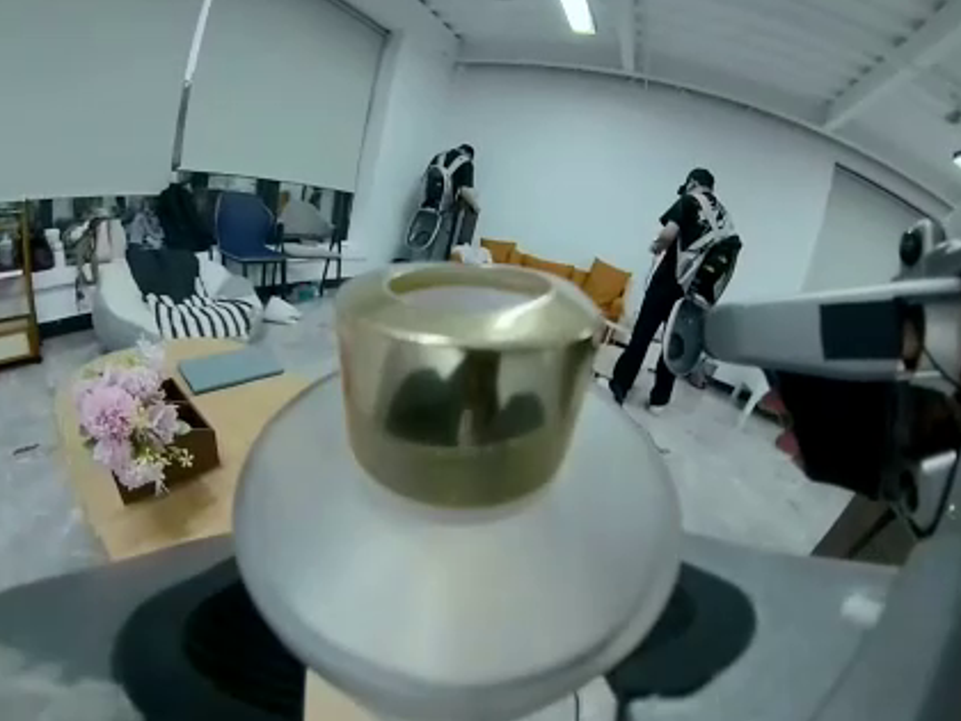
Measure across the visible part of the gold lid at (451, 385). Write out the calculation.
Real size ≈ 5.2 cm
Endpoints: (344, 385), (589, 385)
Apparent size = 589 - 344 = 245 px
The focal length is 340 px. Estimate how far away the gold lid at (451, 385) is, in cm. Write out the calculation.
Distance from the camera = focal length · real size / apparent size = 340 · 5.2 / 245 = 7.2 cm
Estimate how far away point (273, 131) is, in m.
2.25
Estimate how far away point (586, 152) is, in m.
2.89
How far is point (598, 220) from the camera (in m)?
2.98
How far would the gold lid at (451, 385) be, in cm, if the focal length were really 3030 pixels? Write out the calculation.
Distance from the camera = focal length · real size / apparent size = 3030 · 5.2 / 245 = 64.3 cm
